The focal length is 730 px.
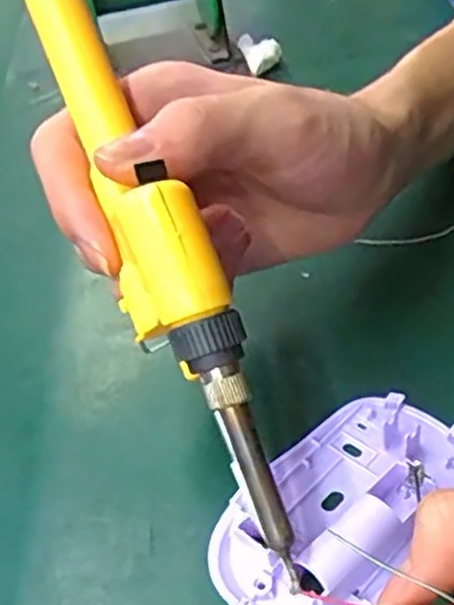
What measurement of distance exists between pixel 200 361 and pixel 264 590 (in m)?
0.07

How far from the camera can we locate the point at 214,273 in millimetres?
194

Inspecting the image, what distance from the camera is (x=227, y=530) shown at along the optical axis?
0.23 meters

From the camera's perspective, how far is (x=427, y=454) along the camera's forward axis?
0.791 feet

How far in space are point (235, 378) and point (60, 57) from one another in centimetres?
10.9

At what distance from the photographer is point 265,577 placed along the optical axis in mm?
213

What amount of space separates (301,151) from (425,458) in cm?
10.9

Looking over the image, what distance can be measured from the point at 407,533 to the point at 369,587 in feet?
0.07

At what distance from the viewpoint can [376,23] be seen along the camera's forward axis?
0.52 m

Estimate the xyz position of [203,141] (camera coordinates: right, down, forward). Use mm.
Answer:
(-5, -43, 213)

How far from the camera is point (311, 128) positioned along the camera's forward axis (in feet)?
0.75

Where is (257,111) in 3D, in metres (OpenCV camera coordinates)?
(0.010, -0.054, 0.221)

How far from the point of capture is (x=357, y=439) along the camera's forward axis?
25.2 centimetres

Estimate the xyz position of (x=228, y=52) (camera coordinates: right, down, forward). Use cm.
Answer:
(0.4, -14.5, 46.3)

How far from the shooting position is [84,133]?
22.9cm

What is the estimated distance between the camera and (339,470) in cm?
24.3
